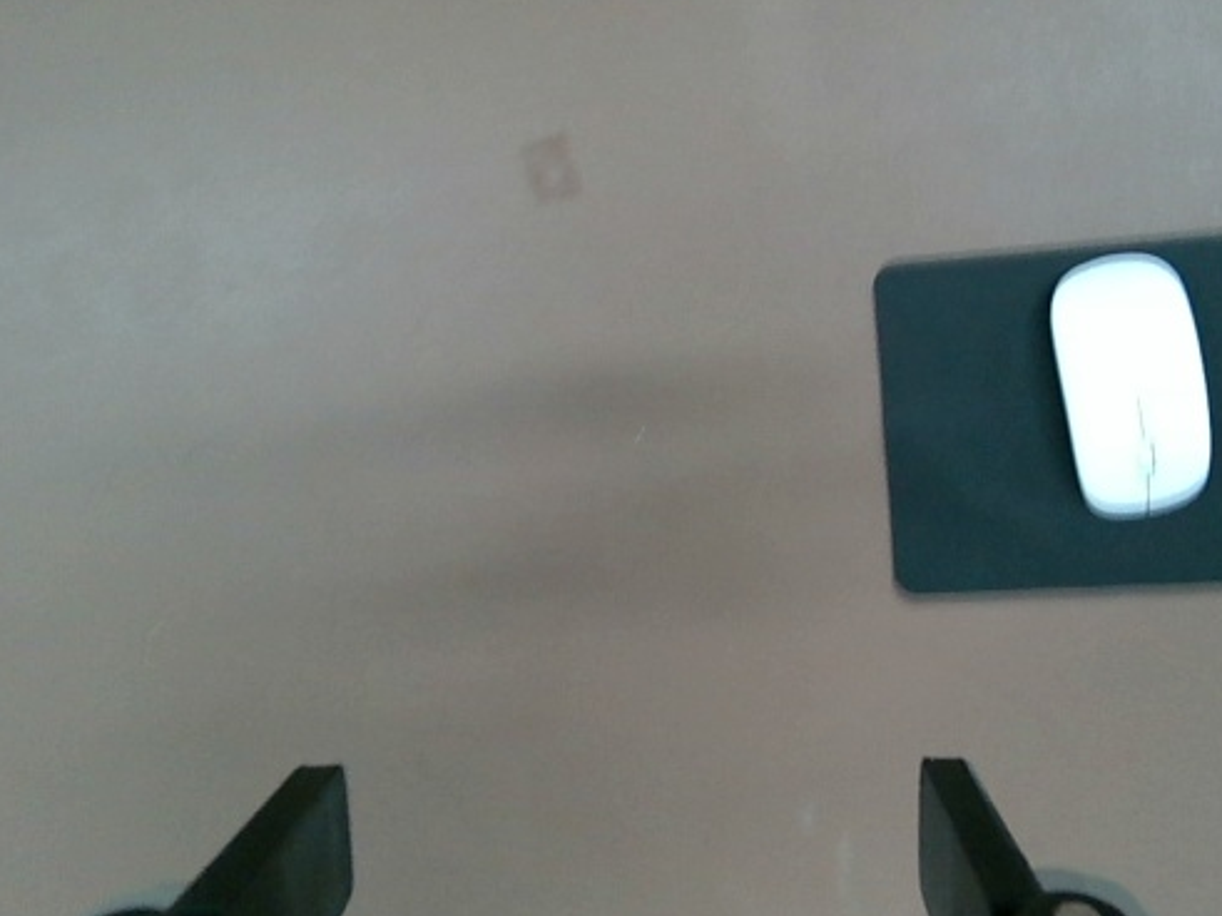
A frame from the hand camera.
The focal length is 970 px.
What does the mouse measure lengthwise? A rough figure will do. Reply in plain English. Measured along its longest side, the mouse is about 0.12 m.
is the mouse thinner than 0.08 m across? yes
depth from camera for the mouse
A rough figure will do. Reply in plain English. The distance between the camera and the mouse comes out to 0.42 m.
